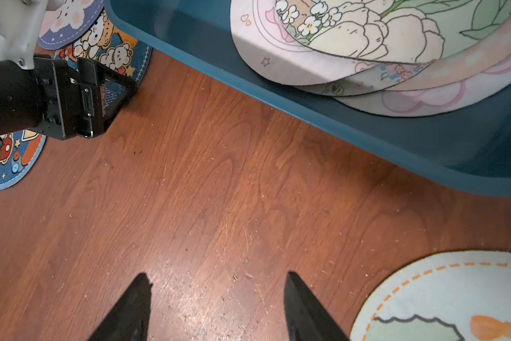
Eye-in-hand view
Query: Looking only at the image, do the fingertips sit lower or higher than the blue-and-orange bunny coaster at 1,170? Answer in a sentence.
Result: In the image, the fingertips appear lower than the blue-and-orange bunny coaster at 1,170.
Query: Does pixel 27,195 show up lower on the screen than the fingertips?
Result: No.
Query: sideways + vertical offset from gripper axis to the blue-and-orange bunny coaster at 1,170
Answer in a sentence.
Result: The in-plane displacement from the gripper axis to the blue-and-orange bunny coaster at 1,170 amounts to 323 millimetres left and 100 millimetres down.
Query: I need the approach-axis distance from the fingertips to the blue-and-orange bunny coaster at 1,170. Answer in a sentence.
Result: Projected onto the approach axis, the distance from the fingertips to the blue-and-orange bunny coaster at 1,170 comes to 244 millimetres.
